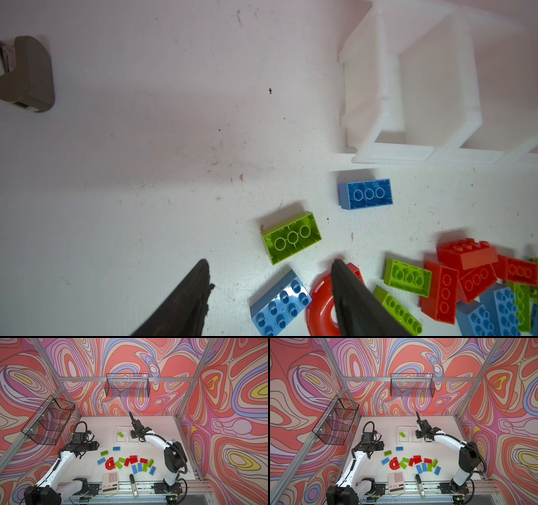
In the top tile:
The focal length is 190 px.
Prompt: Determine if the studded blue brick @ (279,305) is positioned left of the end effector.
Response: No

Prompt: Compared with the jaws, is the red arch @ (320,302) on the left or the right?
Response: Right, judging by the image.

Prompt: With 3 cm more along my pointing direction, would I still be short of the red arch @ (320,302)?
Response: Yes

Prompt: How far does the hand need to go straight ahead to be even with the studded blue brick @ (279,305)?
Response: Close to 0.06 m.

